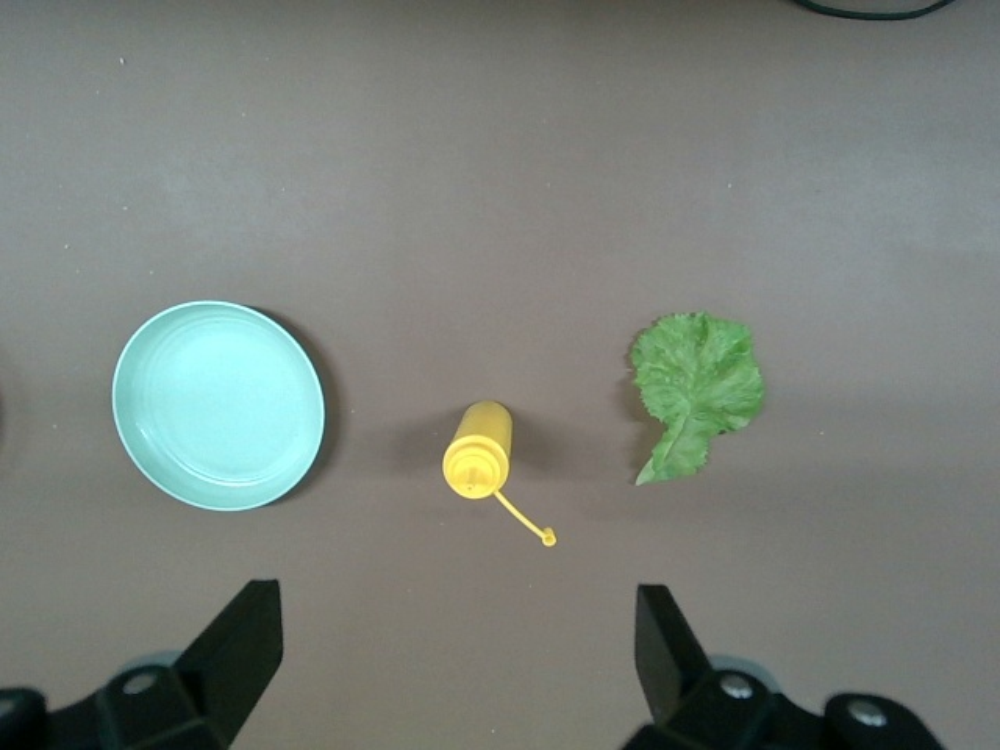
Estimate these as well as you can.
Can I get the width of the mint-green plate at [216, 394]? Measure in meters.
0.196 m
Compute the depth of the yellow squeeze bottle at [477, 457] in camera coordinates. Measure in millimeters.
425 mm
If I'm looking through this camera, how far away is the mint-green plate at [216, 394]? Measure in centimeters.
57.2 cm
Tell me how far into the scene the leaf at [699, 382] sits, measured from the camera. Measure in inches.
21.6 in
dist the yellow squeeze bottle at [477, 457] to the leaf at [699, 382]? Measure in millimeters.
237 mm
